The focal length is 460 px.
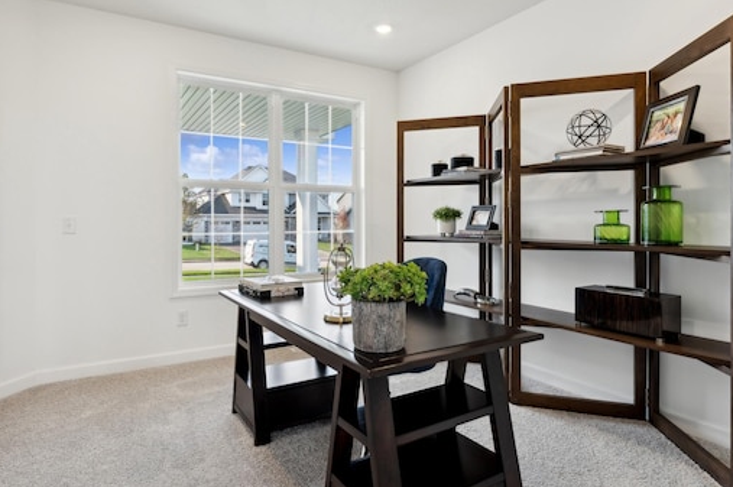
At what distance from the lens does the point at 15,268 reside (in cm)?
306

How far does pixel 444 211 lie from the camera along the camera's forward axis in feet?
12.1

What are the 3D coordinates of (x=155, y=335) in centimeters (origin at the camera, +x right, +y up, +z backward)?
(-167, -73, -363)

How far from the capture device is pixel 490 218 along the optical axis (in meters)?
3.45

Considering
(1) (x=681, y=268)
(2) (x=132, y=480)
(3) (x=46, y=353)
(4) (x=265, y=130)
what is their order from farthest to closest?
(4) (x=265, y=130)
(3) (x=46, y=353)
(1) (x=681, y=268)
(2) (x=132, y=480)

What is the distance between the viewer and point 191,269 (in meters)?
3.86

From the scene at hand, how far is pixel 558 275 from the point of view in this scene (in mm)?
3224

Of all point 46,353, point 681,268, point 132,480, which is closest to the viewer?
point 132,480

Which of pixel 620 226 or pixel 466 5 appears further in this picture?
pixel 466 5

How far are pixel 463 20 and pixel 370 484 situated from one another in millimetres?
3313

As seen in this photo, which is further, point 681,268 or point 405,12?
point 405,12

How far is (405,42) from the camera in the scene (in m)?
3.97

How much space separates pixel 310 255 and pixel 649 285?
2808mm

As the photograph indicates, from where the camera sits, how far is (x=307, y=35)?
3788 millimetres

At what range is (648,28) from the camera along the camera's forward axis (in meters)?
2.67

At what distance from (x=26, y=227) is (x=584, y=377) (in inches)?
154

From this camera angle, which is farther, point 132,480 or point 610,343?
point 610,343

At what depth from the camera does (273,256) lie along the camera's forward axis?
4.19 meters

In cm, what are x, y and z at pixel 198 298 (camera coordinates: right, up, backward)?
(-140, -45, -381)

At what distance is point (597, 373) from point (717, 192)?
1.31 m

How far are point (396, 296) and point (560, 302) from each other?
214cm

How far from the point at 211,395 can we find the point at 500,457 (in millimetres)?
2038

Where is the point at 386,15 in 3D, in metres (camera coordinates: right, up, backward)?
(0.15, 1.74, -3.43)
